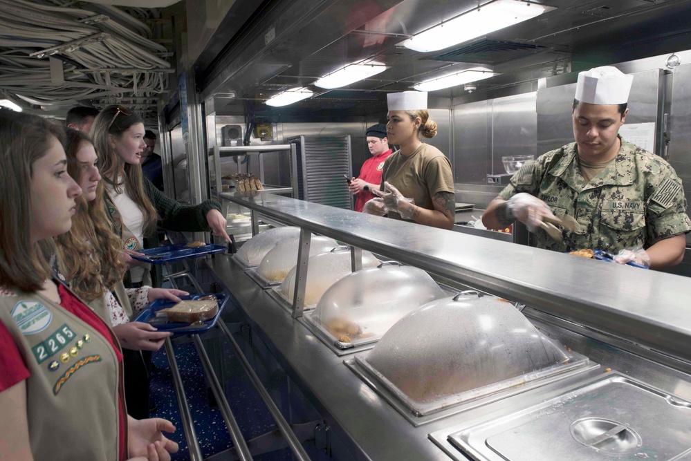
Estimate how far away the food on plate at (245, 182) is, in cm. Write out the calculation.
Opposite edges: (222, 183), (262, 183)
Actual size ≈ 36.6 cm
Apparent size = 262 - 222 = 40 px
Focal length ≈ 470 px
Distance from the camera = focal length × actual size / apparent size = 470 × 36.6 / 40 = 430.1 cm
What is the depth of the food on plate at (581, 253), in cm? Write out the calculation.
Opposite edges: (568, 252), (594, 256)
Actual size ≈ 8.4 cm
Apparent size = √((594 - 568)² + (256 - 252)²) = 26 px
Distance from the camera = focal length × actual size / apparent size = 470 × 8.4 / 26 = 151.8 cm
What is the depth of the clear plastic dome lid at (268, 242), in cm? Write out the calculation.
Opposite edges: (244, 265), (299, 227)
Actual size ≈ 38.4 cm
Apparent size = √((299 - 244)² + (265 - 227)²) = 67 px
Distance from the camera = focal length × actual size / apparent size = 470 × 38.4 / 67 = 269.4 cm
